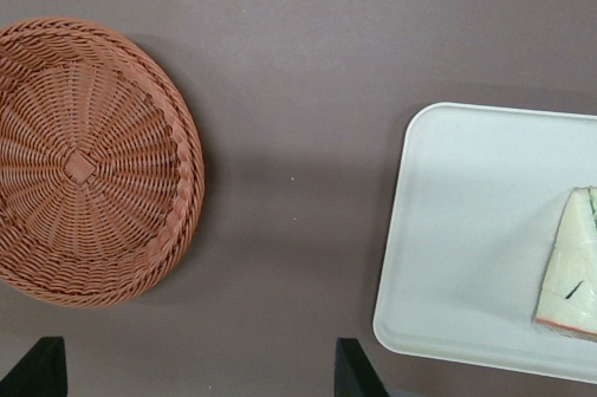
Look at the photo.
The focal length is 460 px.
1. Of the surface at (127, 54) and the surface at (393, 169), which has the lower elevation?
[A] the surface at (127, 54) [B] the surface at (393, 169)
[B] the surface at (393, 169)
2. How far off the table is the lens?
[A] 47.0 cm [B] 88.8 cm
[A] 47.0 cm
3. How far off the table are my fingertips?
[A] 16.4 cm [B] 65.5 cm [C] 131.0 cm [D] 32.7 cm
[D] 32.7 cm
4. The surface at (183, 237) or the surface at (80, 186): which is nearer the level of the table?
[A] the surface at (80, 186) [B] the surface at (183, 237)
[A] the surface at (80, 186)
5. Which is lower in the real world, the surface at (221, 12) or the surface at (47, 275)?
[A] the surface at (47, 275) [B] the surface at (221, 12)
[B] the surface at (221, 12)
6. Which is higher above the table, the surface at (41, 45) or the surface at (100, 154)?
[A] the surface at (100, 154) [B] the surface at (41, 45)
[B] the surface at (41, 45)
